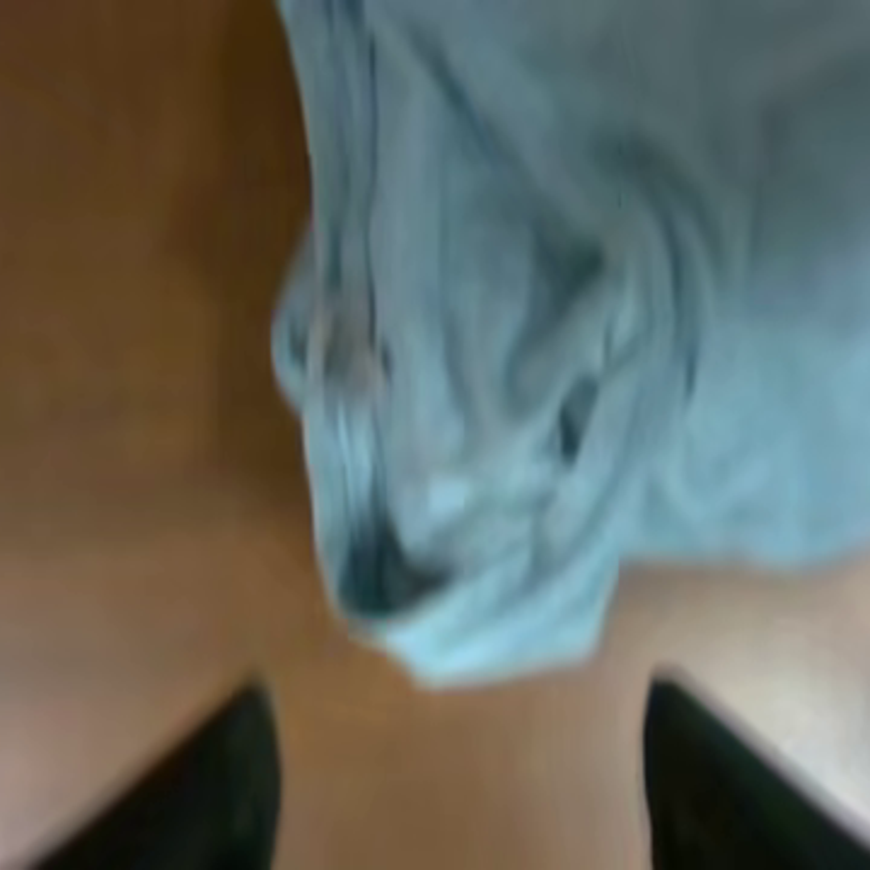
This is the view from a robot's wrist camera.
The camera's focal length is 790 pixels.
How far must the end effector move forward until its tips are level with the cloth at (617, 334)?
The cloth at (617, 334) is 10.9cm ahead.

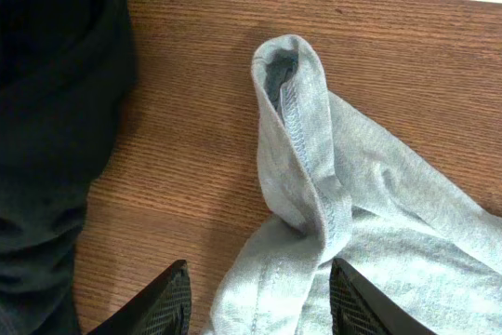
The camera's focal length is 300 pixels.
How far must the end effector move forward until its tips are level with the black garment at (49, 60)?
The black garment at (49, 60) is 8.6cm ahead.

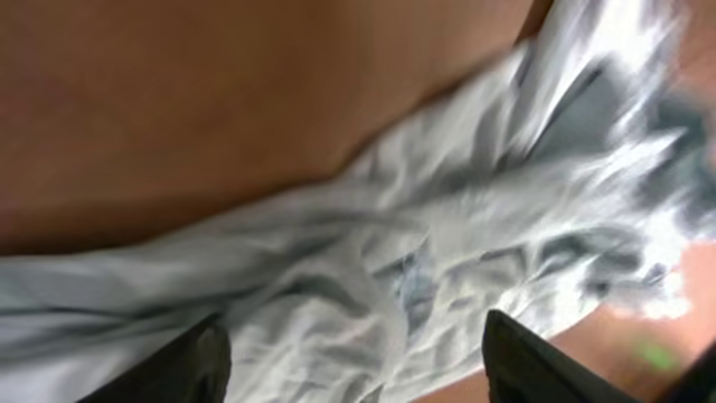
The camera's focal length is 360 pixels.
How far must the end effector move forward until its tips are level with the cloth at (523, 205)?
The cloth at (523, 205) is 13.8cm ahead.

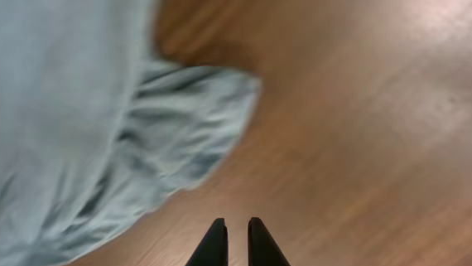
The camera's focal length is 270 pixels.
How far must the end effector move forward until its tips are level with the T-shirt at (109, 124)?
The T-shirt at (109, 124) is 9.5cm ahead.

